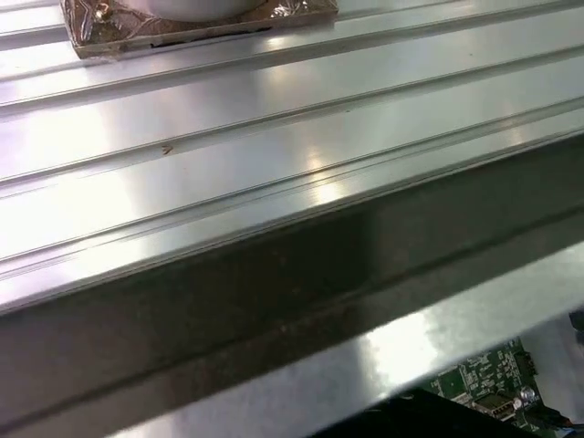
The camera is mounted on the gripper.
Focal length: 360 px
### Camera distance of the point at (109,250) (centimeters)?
Approximately 18.6 centimeters

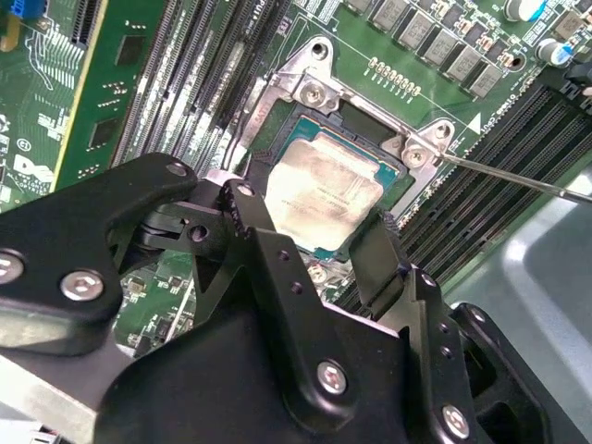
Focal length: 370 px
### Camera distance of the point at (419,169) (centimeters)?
Approximately 14.4 centimeters

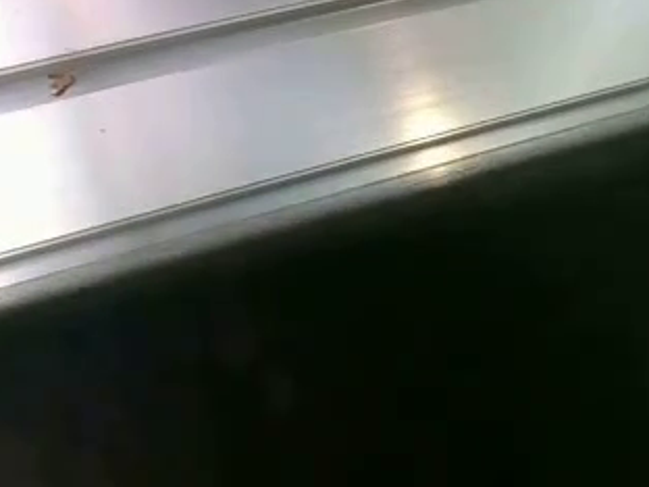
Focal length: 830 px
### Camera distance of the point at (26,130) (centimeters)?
Approximately 18.1 centimeters

